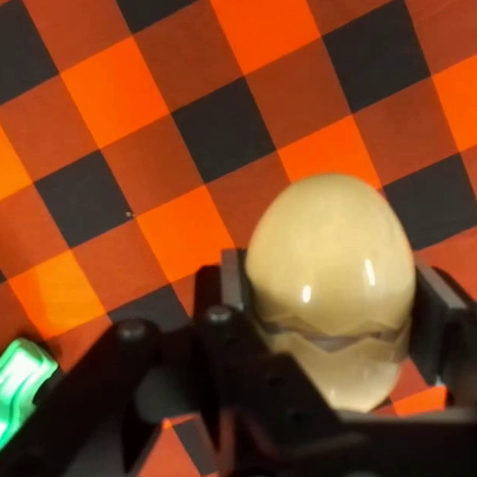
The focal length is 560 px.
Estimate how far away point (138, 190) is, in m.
0.296
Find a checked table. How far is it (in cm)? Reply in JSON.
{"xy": [181, 61], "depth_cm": 27.8}
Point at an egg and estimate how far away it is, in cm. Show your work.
Pixel: (330, 237)
Endpoints: (249, 280), (413, 300)
Size in the image = √((413 − 249)² + (300 − 280)²) = 165 px
Actual size ≈ 4.1 cm
Depth = focal length × actual size ÷ size in the image = 560 × 4.1 ÷ 165 = 13.9 cm
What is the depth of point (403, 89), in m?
0.277
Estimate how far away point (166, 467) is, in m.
0.338
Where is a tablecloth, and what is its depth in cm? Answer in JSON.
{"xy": [112, 96], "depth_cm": 28.3}
